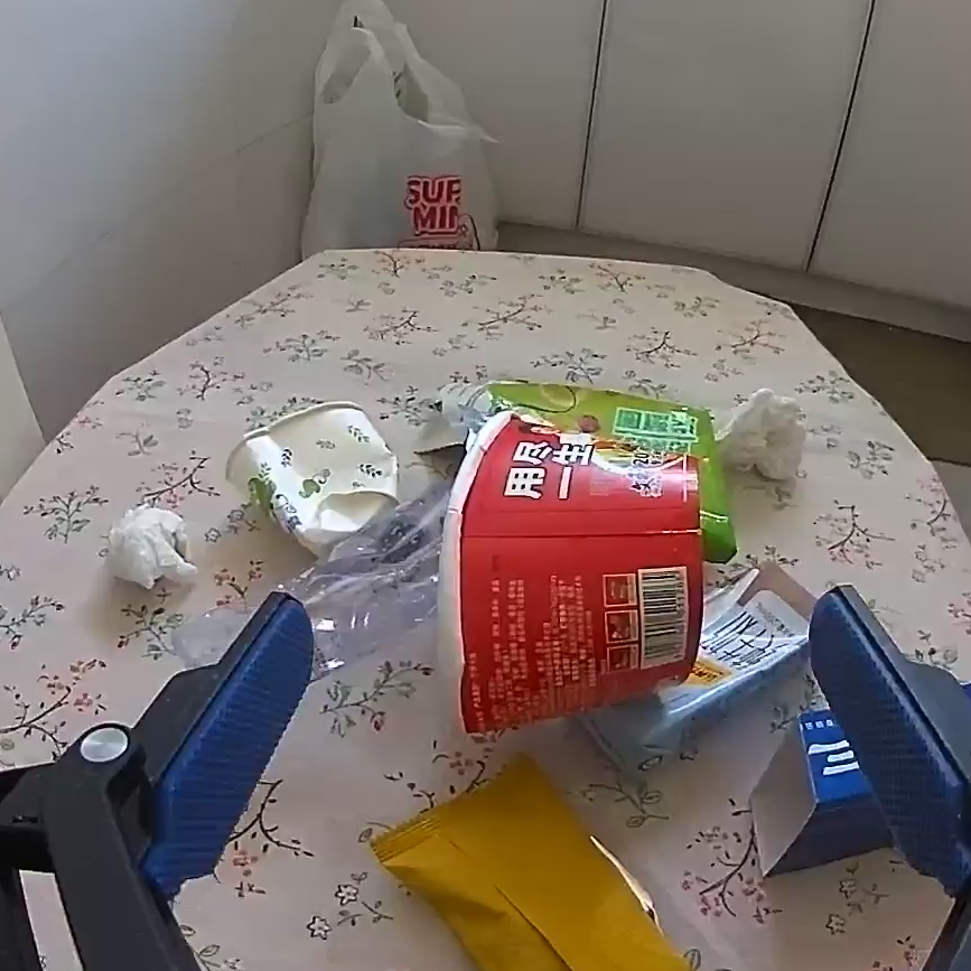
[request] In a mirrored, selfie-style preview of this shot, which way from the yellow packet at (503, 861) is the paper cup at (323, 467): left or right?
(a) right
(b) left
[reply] a
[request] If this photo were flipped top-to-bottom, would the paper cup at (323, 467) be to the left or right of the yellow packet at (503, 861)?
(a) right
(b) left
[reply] b
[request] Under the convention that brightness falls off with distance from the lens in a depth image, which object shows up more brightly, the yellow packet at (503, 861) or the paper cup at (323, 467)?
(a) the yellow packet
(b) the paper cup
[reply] a
